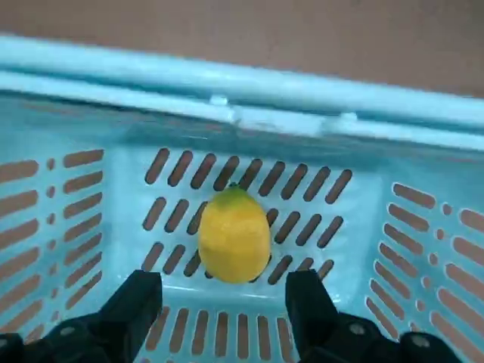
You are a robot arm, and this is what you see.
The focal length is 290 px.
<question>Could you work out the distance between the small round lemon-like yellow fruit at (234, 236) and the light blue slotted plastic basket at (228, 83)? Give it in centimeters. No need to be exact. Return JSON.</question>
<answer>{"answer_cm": 16}</answer>
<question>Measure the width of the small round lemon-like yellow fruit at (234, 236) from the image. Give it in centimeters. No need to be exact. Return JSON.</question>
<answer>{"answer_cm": 6}</answer>
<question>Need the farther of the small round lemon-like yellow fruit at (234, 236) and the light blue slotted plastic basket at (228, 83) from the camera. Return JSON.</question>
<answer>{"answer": "small round lemon-like yellow fruit"}</answer>
